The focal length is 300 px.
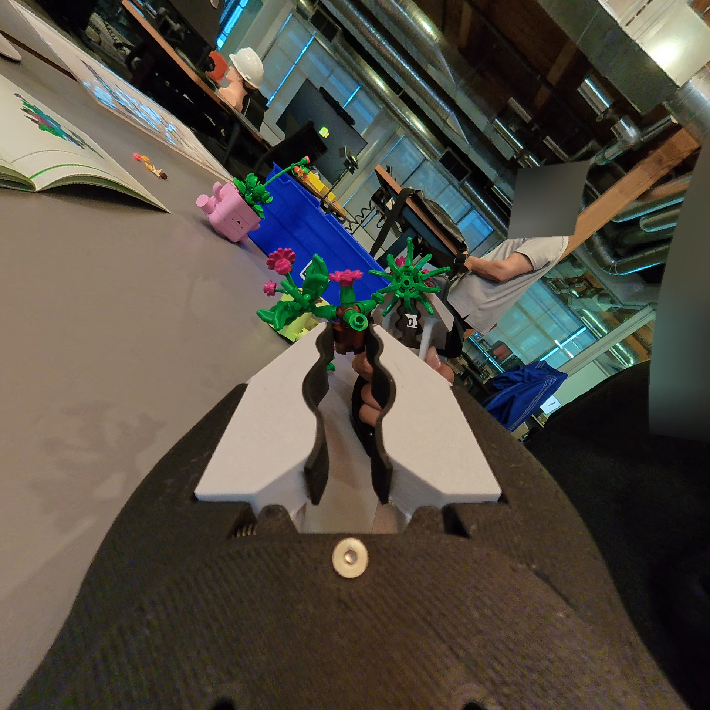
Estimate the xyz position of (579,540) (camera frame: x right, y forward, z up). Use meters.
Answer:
(0.043, 0.056, -0.035)

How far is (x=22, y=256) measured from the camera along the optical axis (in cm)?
15.1

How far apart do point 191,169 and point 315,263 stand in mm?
490

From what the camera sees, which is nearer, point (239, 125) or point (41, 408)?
point (41, 408)

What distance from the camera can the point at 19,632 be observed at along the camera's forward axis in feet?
0.253

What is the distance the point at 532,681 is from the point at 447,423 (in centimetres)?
4.9

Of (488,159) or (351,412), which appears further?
(488,159)

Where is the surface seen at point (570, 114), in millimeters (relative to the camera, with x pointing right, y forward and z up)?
(2310, 3200, 2580)

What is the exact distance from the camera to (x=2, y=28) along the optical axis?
0.318 meters

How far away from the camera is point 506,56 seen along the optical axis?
11.211 feet

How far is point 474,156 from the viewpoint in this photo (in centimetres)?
469.7

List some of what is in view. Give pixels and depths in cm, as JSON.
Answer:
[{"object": "pink lego pot", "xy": [230, 217], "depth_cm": 35.0}, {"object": "spiky green leaf", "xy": [406, 284], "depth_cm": 17.4}, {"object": "open booklet", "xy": [57, 154], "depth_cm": 19.9}, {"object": "blue bin", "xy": [307, 230], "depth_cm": 42.3}]

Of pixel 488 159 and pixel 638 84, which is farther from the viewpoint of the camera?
pixel 488 159

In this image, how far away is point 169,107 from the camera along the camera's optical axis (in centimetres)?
209.7

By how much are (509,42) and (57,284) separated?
15.638ft

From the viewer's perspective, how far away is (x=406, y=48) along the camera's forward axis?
4166 millimetres

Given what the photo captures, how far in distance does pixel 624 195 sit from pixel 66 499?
3.376 m

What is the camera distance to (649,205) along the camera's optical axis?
7.536 feet
